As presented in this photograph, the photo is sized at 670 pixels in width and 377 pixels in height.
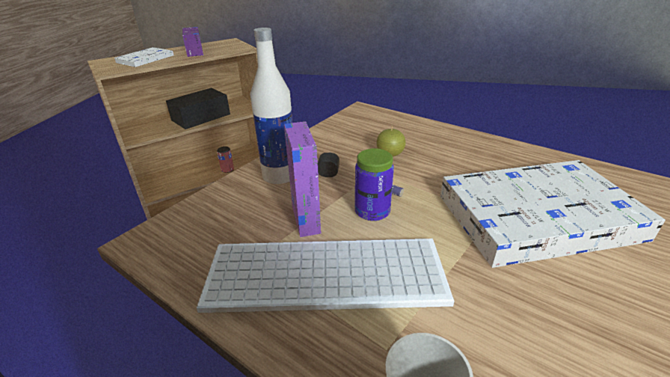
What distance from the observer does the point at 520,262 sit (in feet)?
1.983

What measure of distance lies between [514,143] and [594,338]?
0.548m

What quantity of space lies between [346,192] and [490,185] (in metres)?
0.273

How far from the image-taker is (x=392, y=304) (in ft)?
1.745

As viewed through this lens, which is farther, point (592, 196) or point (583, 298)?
point (592, 196)

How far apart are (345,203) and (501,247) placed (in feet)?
0.964

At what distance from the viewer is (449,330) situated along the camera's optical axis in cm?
50.8

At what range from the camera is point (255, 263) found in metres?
0.591

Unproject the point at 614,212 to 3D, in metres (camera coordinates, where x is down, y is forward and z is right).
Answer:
(0.039, 0.632, 0.463)

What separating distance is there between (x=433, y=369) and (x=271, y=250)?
304 mm

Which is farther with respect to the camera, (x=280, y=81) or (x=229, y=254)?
(x=280, y=81)

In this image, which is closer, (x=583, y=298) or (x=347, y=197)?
(x=583, y=298)

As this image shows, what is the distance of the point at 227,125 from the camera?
2.073 meters

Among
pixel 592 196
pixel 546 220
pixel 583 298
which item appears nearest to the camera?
pixel 583 298

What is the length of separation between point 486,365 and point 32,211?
262.5cm

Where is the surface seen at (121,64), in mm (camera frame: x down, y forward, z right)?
(-499, 1537, -861)

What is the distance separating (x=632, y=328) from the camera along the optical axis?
504 mm

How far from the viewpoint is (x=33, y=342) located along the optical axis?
1.505 m

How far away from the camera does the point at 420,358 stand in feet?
1.367

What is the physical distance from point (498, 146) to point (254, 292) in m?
0.685

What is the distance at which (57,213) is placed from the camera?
7.221 feet

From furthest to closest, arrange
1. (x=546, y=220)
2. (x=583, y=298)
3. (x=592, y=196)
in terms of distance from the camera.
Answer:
1. (x=592, y=196)
2. (x=546, y=220)
3. (x=583, y=298)

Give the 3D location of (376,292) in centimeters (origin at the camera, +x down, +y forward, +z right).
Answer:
(14.7, 53.9, 5.9)
